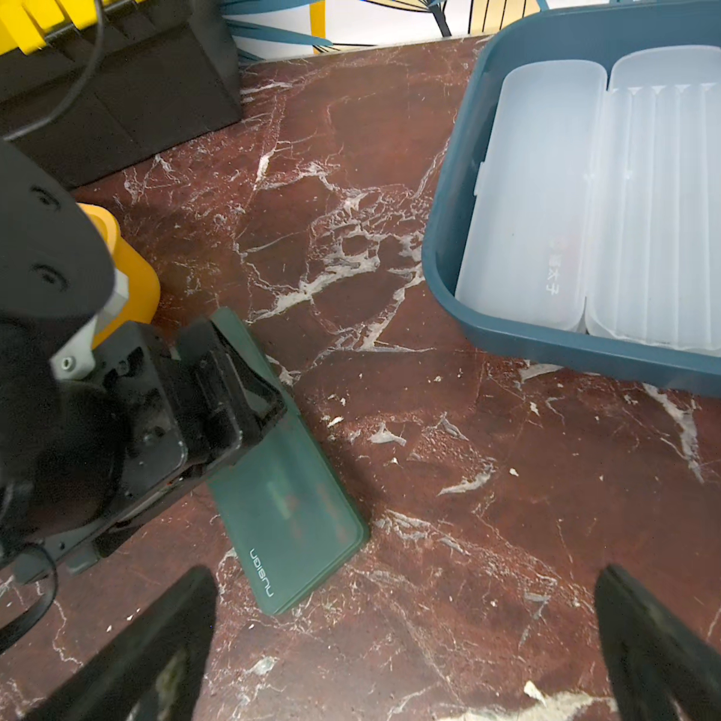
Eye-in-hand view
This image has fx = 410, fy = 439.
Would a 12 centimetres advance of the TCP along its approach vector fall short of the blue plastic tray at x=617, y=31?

Yes

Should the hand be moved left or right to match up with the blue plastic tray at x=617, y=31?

Right

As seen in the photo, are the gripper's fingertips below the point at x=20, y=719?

No

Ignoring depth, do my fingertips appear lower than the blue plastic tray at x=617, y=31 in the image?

Yes

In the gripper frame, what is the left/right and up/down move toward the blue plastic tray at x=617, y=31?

15.1 centimetres right, then 15.1 centimetres up

